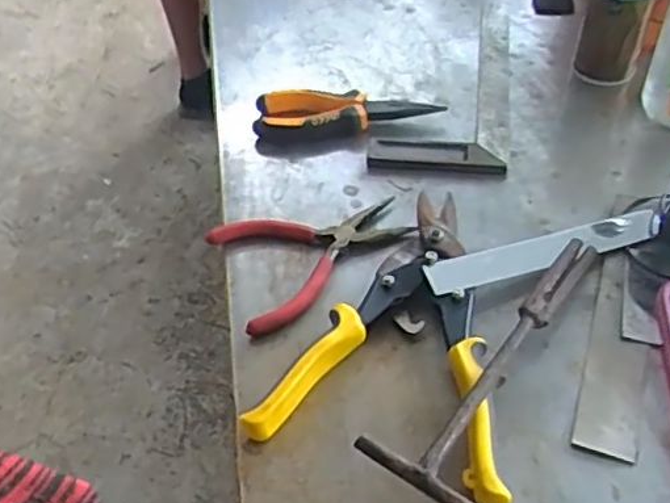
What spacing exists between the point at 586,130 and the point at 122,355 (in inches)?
40.96

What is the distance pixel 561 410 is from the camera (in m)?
0.459

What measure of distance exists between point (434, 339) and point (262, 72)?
346 mm

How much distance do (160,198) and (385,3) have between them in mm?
1056

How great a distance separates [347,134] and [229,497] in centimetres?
79.6

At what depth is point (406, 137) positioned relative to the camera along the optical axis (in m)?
0.636

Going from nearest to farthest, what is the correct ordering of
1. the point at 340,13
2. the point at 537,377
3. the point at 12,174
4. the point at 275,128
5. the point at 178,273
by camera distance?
the point at 537,377, the point at 275,128, the point at 340,13, the point at 178,273, the point at 12,174

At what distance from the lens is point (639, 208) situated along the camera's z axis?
1.844 feet

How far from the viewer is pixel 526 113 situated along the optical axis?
0.649 metres

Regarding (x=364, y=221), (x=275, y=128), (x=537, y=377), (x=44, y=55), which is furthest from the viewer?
(x=44, y=55)

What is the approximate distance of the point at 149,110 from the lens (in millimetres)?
1975

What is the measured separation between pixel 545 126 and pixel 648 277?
17.3cm

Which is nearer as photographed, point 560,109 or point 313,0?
point 560,109

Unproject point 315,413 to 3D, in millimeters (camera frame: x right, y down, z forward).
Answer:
(-12, 102, 471)

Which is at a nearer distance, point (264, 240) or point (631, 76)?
point (264, 240)

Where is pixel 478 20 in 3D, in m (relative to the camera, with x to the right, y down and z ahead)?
(0.143, -0.230, 0.755)

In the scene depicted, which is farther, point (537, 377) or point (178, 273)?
point (178, 273)

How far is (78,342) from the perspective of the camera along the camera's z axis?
1437 mm

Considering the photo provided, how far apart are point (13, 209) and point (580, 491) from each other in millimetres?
1587

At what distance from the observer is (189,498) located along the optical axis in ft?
4.010

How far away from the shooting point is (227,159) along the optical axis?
634 mm

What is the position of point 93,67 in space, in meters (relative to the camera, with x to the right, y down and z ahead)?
(-0.677, -0.516, 2.111)

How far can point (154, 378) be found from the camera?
1386 mm
